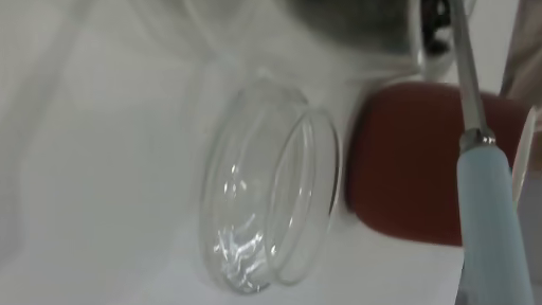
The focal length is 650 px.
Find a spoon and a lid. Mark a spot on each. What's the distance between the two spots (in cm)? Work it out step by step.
Spoon: at (495, 239), depth ≈ 12.0 cm
Lid: at (268, 201), depth ≈ 29.0 cm
Offset across the image ≈ 3.9 cm
Depth offset = 29.0 − 12.0 = 17.0 cm
Distance = √(offset across the image² + depth offset²) = √(3.9² + 17.0²) = 17.4 cm
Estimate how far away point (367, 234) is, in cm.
44.3
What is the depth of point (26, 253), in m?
0.17
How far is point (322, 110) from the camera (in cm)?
32.1
